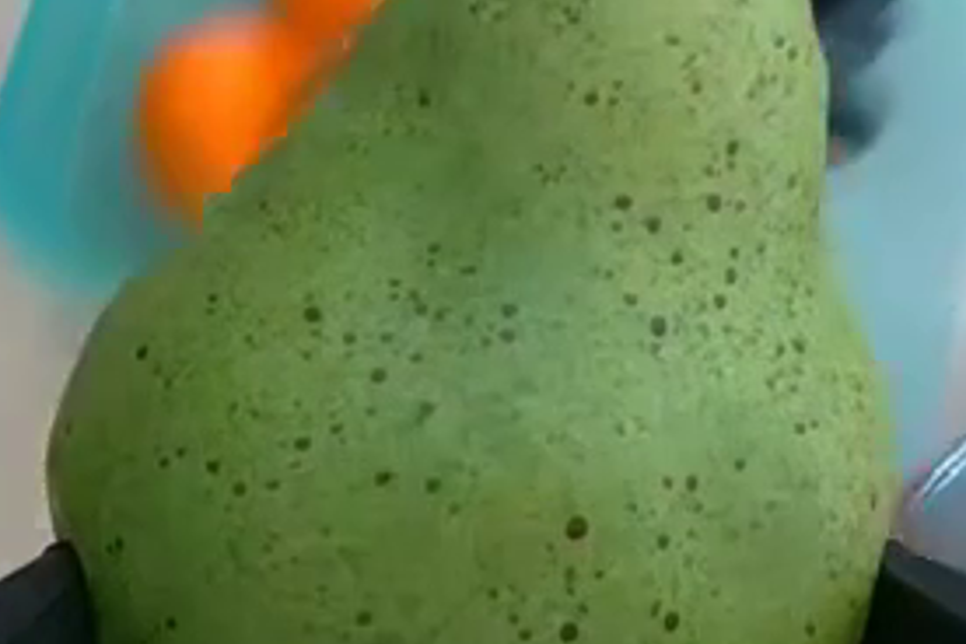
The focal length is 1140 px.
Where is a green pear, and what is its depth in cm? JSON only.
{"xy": [484, 355], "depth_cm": 8.5}
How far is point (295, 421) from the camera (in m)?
0.086
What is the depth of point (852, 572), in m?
0.091
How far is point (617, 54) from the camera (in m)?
0.084
